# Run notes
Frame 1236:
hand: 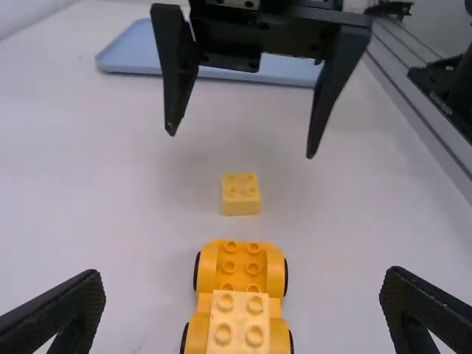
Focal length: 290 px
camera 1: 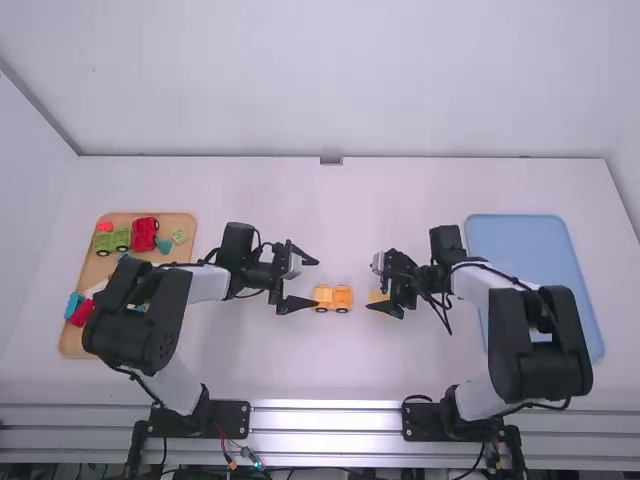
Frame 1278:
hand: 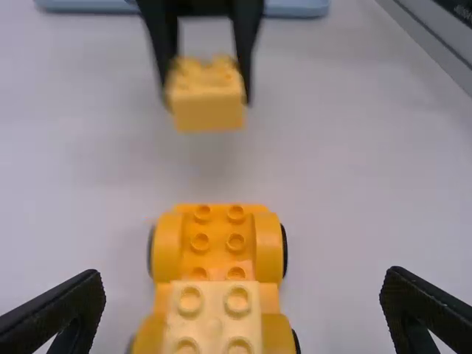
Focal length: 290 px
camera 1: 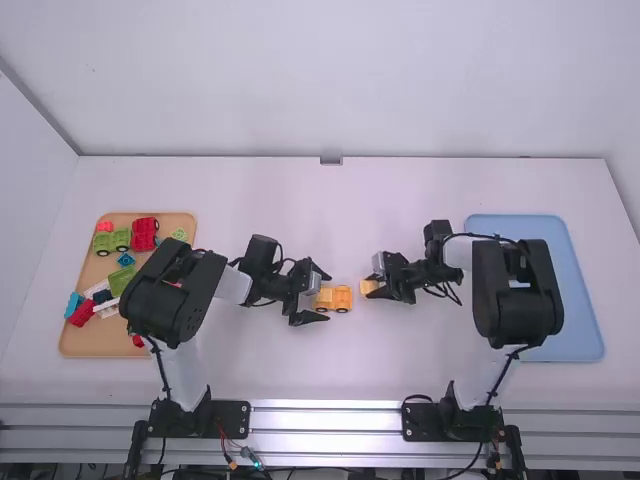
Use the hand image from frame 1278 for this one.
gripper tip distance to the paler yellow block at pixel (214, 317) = 0.6 inches
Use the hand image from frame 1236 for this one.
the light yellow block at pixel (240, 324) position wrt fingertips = left by 0.1 inches, down by 2.4 inches and forward by 1.2 inches
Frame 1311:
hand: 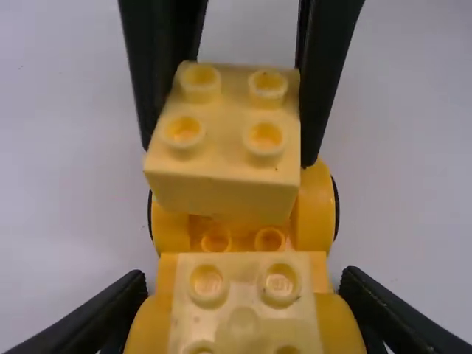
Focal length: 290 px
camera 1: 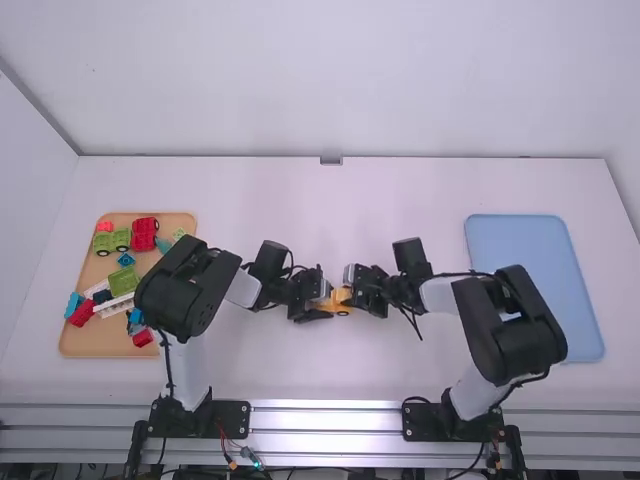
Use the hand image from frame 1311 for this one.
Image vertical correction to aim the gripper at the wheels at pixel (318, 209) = up
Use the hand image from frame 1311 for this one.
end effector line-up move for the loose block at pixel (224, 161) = left by 0.2 inches and up by 1.9 inches
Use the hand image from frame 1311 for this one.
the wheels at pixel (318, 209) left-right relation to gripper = right
